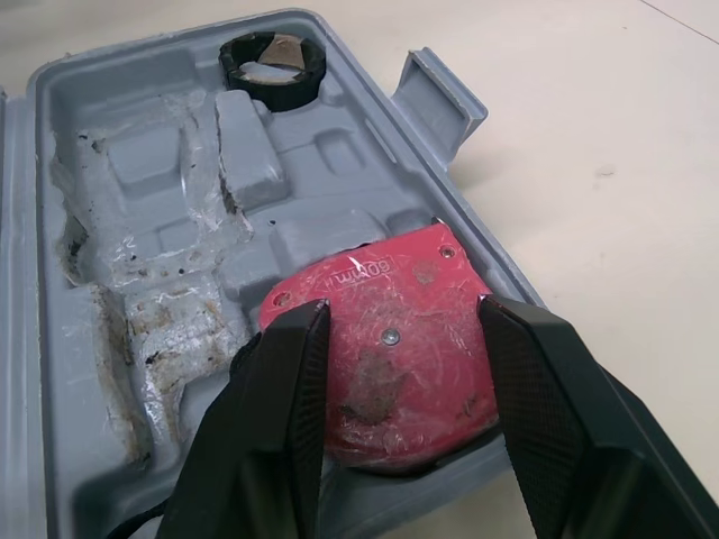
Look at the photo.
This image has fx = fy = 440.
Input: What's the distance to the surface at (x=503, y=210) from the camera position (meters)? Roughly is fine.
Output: 0.16 m
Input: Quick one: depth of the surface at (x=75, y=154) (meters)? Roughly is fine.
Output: 0.17 m
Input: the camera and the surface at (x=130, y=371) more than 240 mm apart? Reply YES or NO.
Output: NO
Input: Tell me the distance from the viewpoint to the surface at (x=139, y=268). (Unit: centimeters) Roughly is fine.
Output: 14 cm
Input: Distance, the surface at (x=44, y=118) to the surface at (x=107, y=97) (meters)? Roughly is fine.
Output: 0.03 m
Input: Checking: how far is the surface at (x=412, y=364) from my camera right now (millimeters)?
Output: 99 mm
